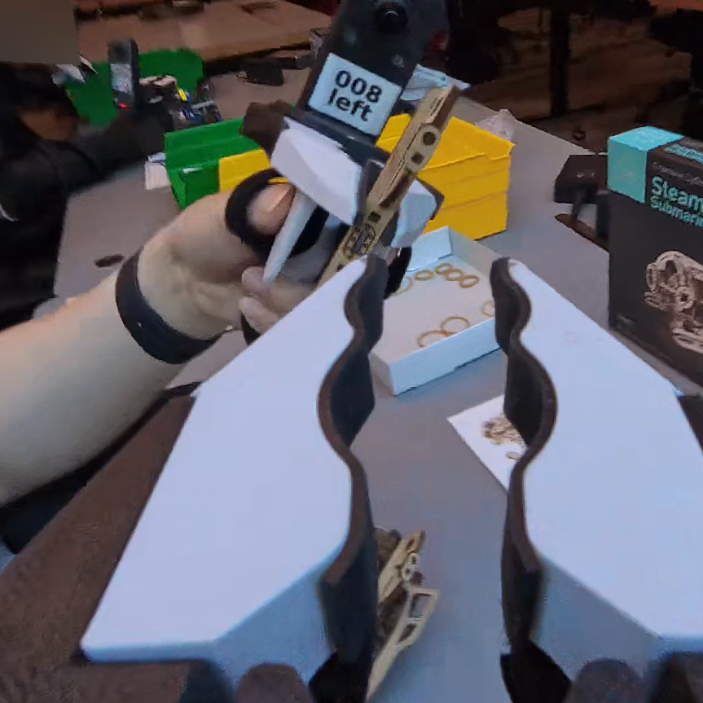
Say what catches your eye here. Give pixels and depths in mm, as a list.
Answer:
- strip (407, 155): 185 mm
- small wooden assembly (402, 600): 344 mm

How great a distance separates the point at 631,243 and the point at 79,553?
477mm

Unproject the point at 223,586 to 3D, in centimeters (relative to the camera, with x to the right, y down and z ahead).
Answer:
(-1.2, 2.4, 7.3)

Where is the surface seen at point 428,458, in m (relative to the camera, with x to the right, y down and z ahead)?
(0.058, 0.073, 0.468)

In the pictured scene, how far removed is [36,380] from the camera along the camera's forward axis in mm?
404

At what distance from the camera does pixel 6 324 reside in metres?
1.127

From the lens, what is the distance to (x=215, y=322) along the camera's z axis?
0.366 meters

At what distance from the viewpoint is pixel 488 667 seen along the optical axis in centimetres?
33.8

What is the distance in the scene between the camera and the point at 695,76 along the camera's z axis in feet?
7.948

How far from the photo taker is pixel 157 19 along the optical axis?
2.531m

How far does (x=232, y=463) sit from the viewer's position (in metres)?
0.087

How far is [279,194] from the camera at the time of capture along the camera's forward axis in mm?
276
